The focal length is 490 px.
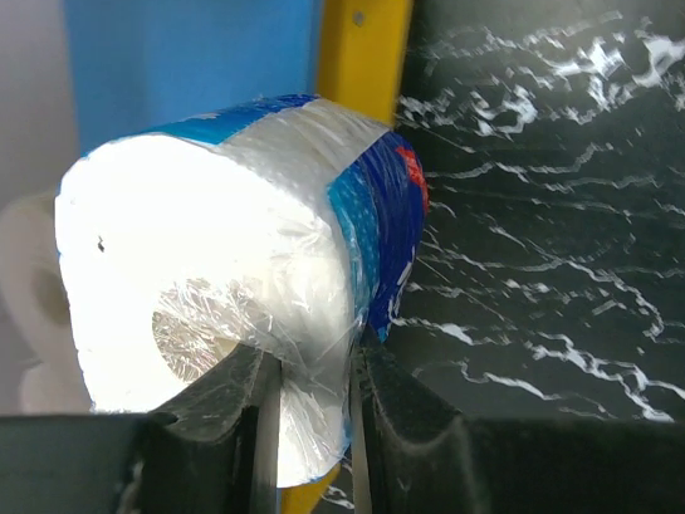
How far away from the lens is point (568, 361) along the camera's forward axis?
399 millimetres

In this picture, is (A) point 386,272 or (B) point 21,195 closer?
(A) point 386,272

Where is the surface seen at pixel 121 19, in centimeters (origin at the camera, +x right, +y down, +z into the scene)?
(-14.3, -15.3, 31.2)

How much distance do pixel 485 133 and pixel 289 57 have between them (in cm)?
17.1

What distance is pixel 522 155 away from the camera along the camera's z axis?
1.197 feet

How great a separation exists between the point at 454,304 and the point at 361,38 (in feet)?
0.75

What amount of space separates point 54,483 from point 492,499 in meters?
0.03

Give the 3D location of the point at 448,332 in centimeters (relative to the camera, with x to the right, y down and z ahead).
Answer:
(9.3, 6.7, 44.0)

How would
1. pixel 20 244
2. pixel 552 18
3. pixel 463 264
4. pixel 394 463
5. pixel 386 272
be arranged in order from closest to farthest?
pixel 394 463 → pixel 386 272 → pixel 20 244 → pixel 552 18 → pixel 463 264

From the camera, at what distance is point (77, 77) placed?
13.70 inches

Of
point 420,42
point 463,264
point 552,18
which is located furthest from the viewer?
point 463,264

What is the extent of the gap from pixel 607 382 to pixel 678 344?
58 millimetres

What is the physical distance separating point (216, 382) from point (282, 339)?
0.03m

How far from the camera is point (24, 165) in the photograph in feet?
1.51

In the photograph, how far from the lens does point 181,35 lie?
0.965ft

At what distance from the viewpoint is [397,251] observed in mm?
158

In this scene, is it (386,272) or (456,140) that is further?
(456,140)

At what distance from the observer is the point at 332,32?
385mm

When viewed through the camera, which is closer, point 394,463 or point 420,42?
point 394,463

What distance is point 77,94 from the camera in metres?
0.35

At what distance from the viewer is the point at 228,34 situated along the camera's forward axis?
279 mm

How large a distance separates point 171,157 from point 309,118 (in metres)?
0.05

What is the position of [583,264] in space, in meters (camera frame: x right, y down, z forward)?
(0.179, 0.006, 0.370)
